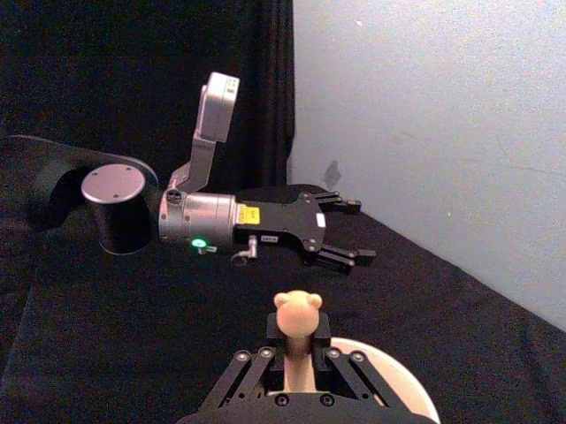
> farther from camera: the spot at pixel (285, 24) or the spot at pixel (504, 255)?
Of the spot at pixel (285, 24) and the spot at pixel (504, 255), the one with the larger depth is the spot at pixel (285, 24).
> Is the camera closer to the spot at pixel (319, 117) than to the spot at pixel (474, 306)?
No
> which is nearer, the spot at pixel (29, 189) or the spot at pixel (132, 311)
Looking at the spot at pixel (29, 189) and the spot at pixel (132, 311), the camera sits closer to the spot at pixel (29, 189).
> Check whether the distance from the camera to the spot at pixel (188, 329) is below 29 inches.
Yes
